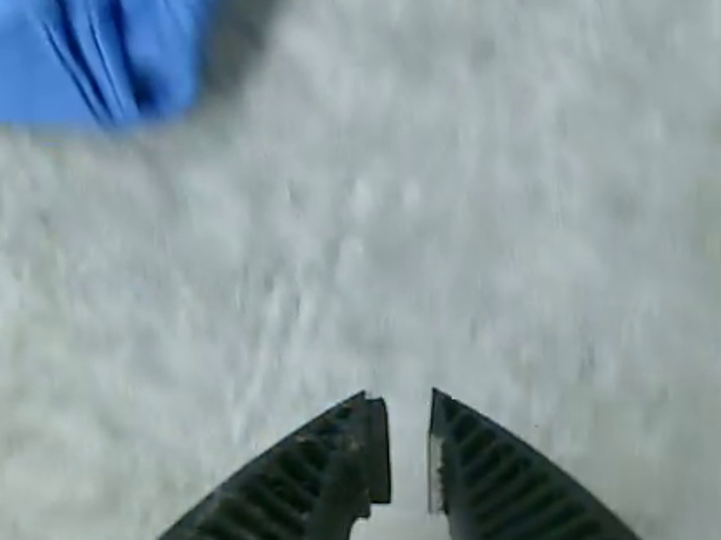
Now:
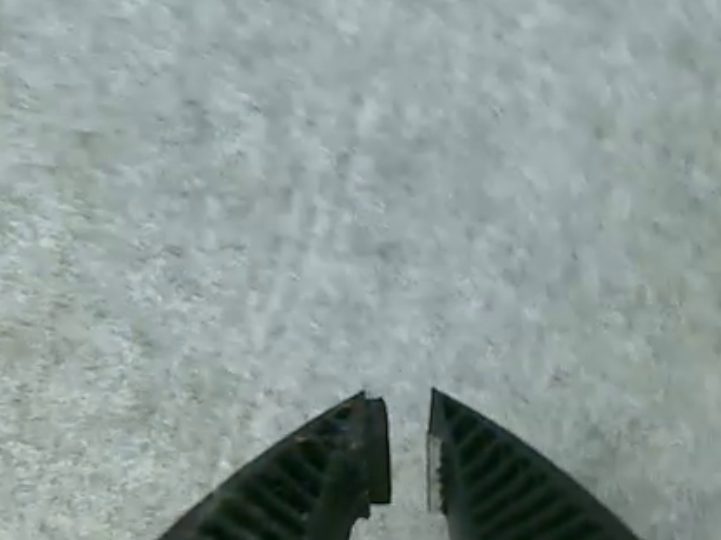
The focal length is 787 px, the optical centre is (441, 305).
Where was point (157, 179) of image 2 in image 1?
[124, 260]
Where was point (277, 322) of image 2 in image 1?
[257, 413]
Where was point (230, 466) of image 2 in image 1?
out of view
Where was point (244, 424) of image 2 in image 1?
hidden
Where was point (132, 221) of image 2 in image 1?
[97, 303]
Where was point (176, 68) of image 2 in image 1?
[147, 143]
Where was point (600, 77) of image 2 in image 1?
[625, 161]
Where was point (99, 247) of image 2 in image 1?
[60, 331]
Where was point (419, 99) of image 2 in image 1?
[420, 181]
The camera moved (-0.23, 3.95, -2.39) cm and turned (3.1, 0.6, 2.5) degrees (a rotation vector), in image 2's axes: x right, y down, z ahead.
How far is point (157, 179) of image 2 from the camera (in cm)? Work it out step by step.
Match in image 1: (124, 260)
Lens distortion: small
Without the rotation = (124, 260) rotated by (-3.1, -0.6, -2.5) degrees = (114, 317)
Parallax in y = 317 - 179 = 138 px
Pixels from centre = 317 - 305 = 12 px
Depth = (focal length × move down - pixels from centre × move ahead) / parallax = (787 × 3.95 - 12 × (-2.39)) / 138 = (3108.65 - (-28.68)) / 138 = 3137.33 / 138 = 22.7 cm
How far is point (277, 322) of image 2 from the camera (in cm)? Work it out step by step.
Match in image 1: (257, 413)
Lens distortion: small
Without the rotation = (257, 413) rotated by (-3.1, -0.6, -2.5) degrees = (252, 465)
Parallax in y = 465 - 322 = 143 px
Pixels from centre = 465 - 305 = 160 px
Depth = (focal length × move down - pixels from centre × move ahead) / parallax = (787 × 3.95 - 160 × (-2.39)) / 143 = (3108.65 - (-382.4)) / 143 = 3491.05 / 143 = 24.4 cm
